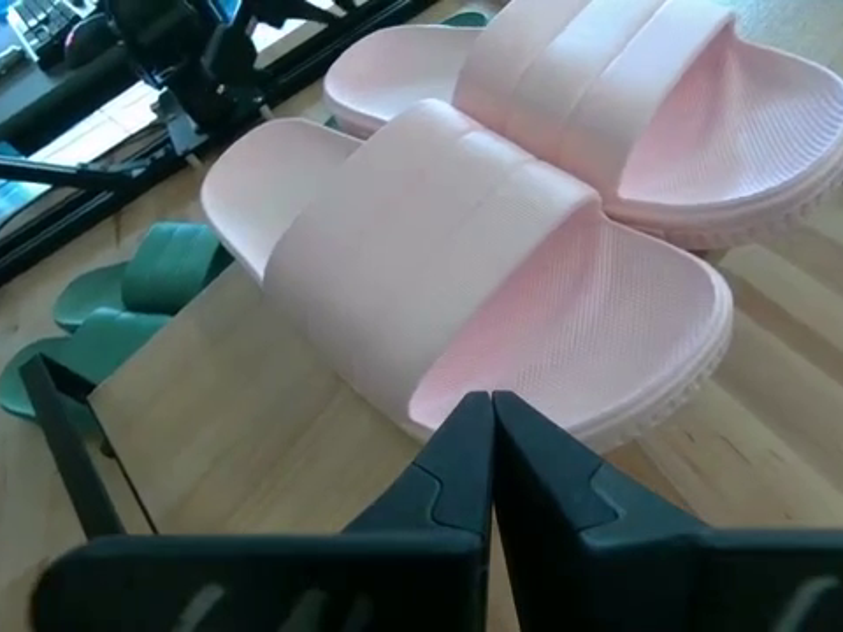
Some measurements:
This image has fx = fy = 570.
width of the ribbed strap located at (443, 204) in centimeters? 8.8
Based on this photo, what's the distance between the textured footbed located at (596, 334) and the pink slide located at (439, 255) in centimeters? 5.1
Tell me the distance between the ribbed strap located at (443, 204) and the sage-green slide located at (151, 283). In centimeters, please. 38.6
